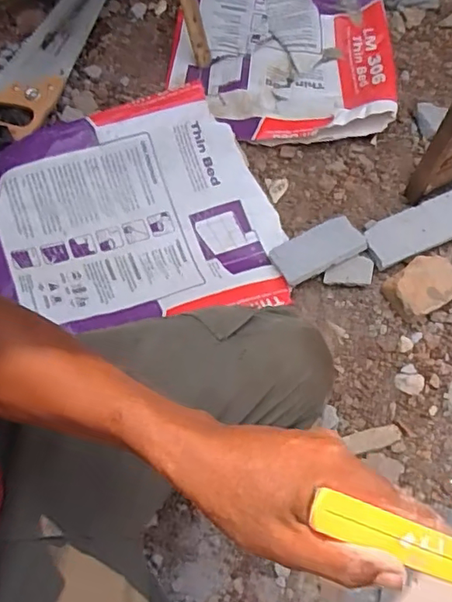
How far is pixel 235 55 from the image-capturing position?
1.00 metres

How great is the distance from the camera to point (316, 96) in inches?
38.40

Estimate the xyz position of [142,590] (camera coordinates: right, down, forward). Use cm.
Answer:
(-7.1, 24.6, 49.4)

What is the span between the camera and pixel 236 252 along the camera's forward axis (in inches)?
34.74

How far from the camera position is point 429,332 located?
856 mm

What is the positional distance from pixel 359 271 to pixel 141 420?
0.59 metres

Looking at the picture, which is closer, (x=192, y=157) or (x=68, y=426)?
(x=68, y=426)

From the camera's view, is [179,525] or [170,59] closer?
[179,525]

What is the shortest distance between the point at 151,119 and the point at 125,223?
7.23 inches

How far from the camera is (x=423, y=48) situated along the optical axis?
1022mm

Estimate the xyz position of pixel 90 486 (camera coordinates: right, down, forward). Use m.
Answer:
(-0.118, 0.161, 0.498)

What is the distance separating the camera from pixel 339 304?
0.87m

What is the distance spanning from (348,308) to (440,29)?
623mm

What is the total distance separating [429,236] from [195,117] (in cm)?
43.6

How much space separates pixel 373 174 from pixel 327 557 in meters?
0.77

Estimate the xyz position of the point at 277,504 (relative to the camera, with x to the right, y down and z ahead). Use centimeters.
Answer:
(2.8, 10.8, 30.1)

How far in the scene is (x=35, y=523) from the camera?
46.7 centimetres

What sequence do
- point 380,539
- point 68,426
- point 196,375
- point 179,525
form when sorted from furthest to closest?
point 179,525
point 196,375
point 68,426
point 380,539

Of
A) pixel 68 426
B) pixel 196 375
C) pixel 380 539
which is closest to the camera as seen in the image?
pixel 380 539

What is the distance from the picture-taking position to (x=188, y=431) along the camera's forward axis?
0.34 meters

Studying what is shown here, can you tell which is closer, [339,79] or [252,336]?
[252,336]

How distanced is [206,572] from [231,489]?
1.751ft

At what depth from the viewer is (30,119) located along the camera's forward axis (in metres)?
0.94
